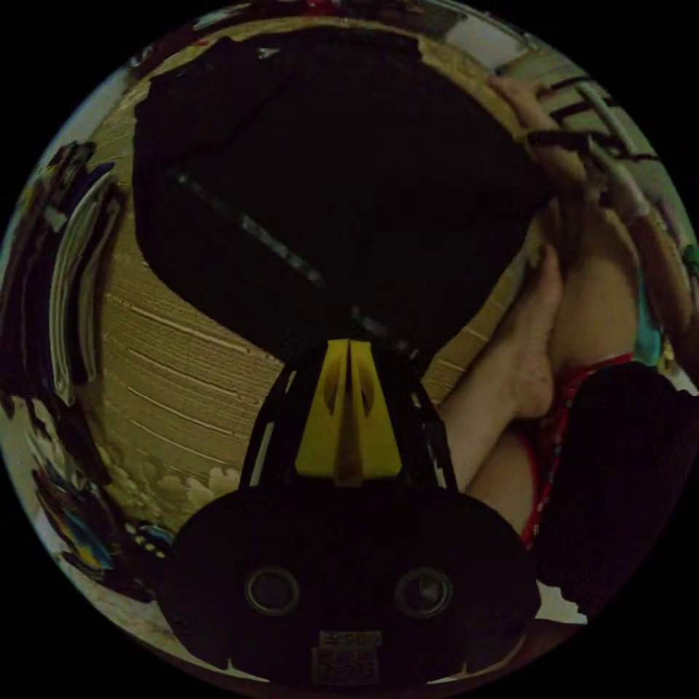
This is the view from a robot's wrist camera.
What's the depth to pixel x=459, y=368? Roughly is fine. Approximately 11 inches
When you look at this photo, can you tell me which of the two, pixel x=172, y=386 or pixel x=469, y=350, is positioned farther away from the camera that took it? Pixel x=469, y=350
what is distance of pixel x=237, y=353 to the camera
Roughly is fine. Approximately 8 inches
